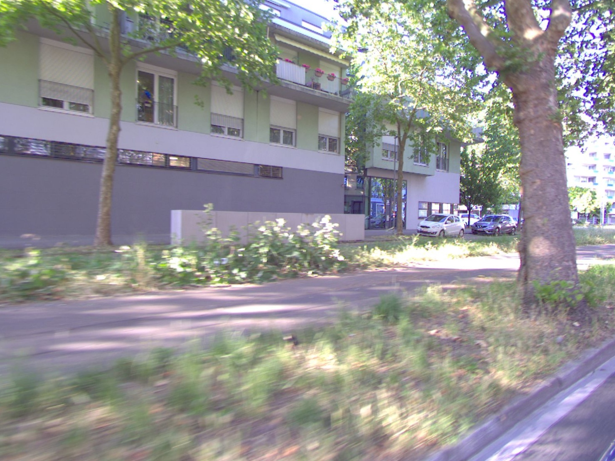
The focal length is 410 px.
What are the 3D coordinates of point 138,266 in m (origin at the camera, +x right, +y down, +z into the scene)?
(-2.64, 0.54, 6.46)

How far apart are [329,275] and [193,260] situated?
2.60 m

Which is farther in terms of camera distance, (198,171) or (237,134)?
(237,134)

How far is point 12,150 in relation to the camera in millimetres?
18747

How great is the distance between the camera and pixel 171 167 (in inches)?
792

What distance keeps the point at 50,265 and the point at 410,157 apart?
2779 cm

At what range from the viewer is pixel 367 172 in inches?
1163

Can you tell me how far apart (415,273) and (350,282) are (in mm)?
1969

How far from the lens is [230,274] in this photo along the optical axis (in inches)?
286

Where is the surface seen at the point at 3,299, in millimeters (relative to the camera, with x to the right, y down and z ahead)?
(-3795, 833, 5184)

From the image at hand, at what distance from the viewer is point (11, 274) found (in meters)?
5.67

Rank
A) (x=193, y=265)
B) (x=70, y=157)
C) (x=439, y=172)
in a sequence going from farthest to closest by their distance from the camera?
(x=439, y=172), (x=70, y=157), (x=193, y=265)

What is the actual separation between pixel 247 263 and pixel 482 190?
125 feet

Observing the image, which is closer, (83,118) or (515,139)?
(83,118)

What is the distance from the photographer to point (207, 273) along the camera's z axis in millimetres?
7178

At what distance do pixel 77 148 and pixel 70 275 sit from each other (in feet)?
53.1

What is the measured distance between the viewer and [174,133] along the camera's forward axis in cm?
2019

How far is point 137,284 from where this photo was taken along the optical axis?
6.29 metres

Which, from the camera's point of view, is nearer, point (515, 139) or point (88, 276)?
point (88, 276)

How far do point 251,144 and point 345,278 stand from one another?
16.7 metres

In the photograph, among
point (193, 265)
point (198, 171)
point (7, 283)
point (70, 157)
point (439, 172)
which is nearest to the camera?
point (7, 283)

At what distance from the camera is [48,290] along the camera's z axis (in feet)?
18.6

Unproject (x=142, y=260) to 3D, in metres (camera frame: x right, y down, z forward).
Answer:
(-2.77, 0.49, 6.93)
